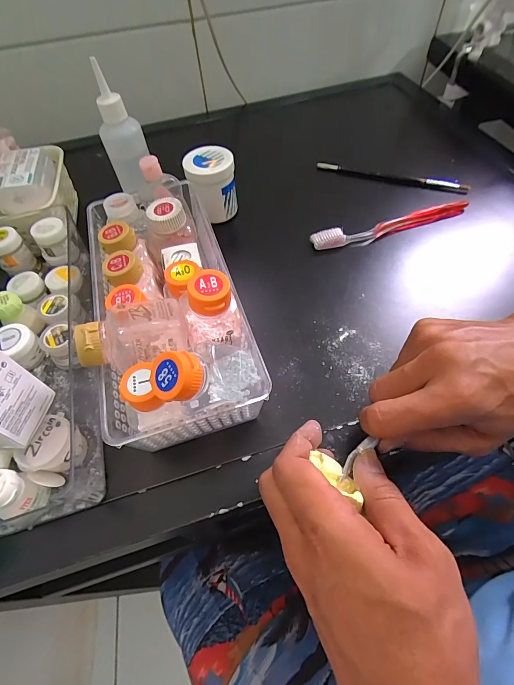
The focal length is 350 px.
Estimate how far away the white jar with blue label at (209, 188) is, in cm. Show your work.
Opposite edges: (206, 145), (216, 224)
Physical size across the view: about 9.3 cm
Apparent size = sqrt((216 - 206)^2 + (224 - 145)^2) = 80 px
Depth = focal length * physical size / apparent size = 350 * 9.3 / 80 = 40.7 cm
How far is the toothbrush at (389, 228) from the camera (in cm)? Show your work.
Opposite edges: (311, 245), (464, 211)
Physical size across the view: about 18.1 cm
Apparent size = sqrt((464 - 311)^2 + (245 - 211)^2) = 157 px
Depth = focal length * physical size / apparent size = 350 * 18.1 / 157 = 40.4 cm
